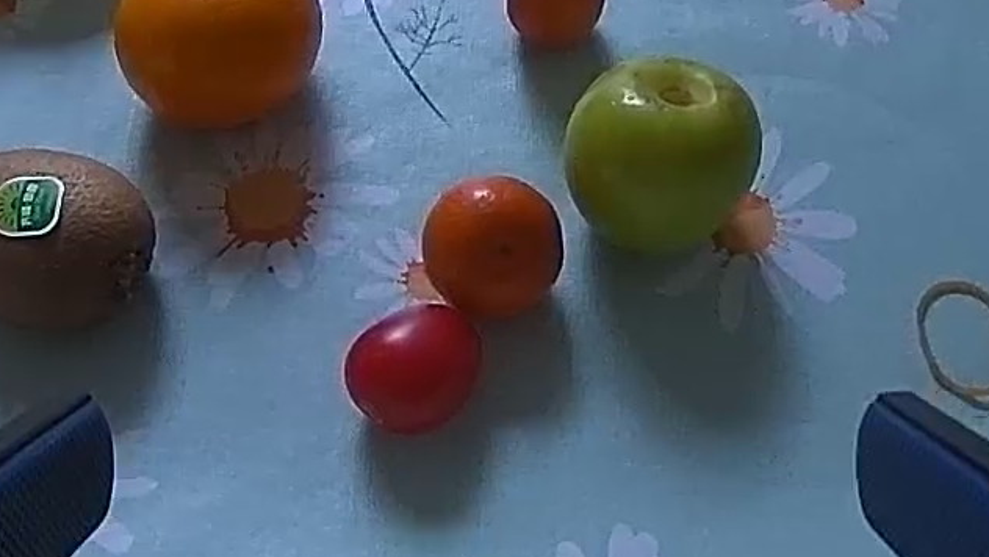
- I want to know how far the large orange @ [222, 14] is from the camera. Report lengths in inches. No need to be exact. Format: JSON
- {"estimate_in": 12}
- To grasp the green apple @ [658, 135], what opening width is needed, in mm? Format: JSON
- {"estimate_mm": 50}
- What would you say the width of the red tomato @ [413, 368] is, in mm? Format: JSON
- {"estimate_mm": 34}
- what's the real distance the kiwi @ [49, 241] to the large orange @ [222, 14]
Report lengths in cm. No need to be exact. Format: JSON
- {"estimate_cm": 8}
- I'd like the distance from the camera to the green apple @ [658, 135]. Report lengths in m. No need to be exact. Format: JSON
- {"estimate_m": 0.29}
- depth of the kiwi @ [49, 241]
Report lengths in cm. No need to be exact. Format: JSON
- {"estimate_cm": 28}
